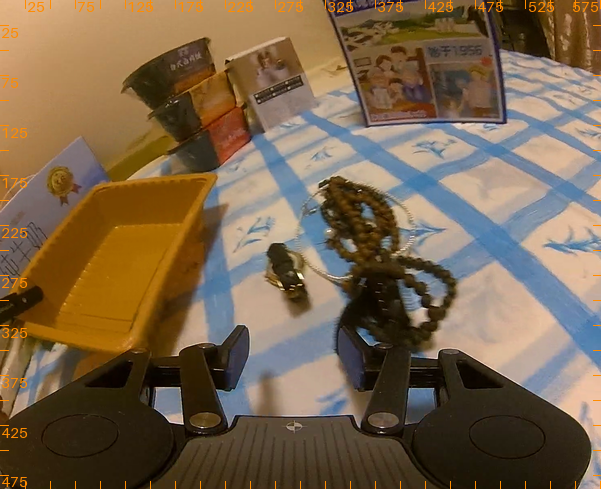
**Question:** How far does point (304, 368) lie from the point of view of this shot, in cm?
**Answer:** Roughly 18.8cm.

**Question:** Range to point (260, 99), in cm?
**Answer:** Close to 58.3cm.

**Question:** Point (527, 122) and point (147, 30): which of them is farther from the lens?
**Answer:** Point (147, 30) is further away.

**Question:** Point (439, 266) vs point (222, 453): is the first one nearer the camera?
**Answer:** no

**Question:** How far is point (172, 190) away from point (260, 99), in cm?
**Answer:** Around 31.6cm.

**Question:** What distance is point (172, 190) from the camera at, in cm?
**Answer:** The camera is 38.8cm from point (172, 190).

